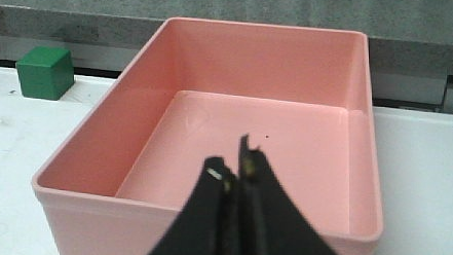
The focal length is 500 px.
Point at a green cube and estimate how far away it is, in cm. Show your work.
Pixel: (46, 72)
Opposite edges: (45, 47), (45, 98)
Apparent size = 98 - 47 = 51 px
True size: about 6.5 cm
Depth = focal length * true size / apparent size = 500 * 6.5 / 51 = 63.7 cm
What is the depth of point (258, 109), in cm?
61.4
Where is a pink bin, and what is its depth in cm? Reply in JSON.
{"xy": [208, 82], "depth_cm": 63.8}
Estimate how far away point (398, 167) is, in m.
0.527
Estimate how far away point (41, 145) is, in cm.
56.0
